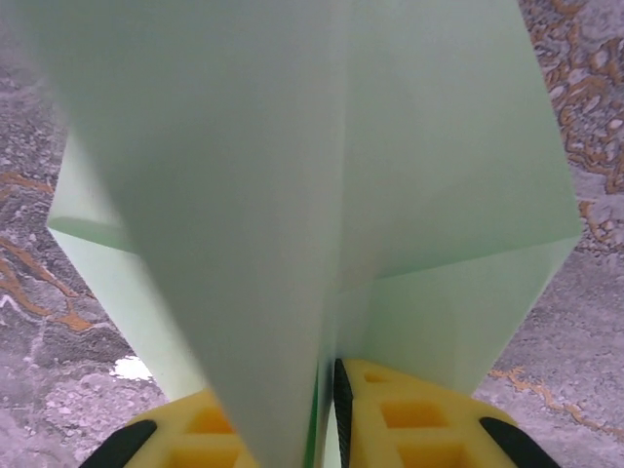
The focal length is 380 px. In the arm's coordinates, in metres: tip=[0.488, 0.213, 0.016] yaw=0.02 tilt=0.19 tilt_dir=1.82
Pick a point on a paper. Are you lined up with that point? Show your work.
Paper: pixel (334, 177)
Going straight down, the gripper lands at: (317, 377)
Error right in the image: about 0.005 m
Error up in the image: about 0.049 m
Image right, in the arm's axes = (cos(yaw), sin(yaw)) = (cos(0.02), sin(0.02)) = (1.000, 0.020)
Image up, in the arm's axes = (-sin(yaw), cos(yaw)) = (-0.020, 1.000)
Move = error right * image right + error up * image up = 0.005 * (1.000, 0.020) + 0.049 * (-0.020, 1.000) = (0.004, 0.049) m
New position = tip + move = (0.488, 0.213) + (0.004, 0.049) = (0.492, 0.262) m
Distance to move = sqrt(0.004^2 + 0.049^2) = 0.049 m
Lined up (within 0.02 m)? 0.049 >= 0.02, so no
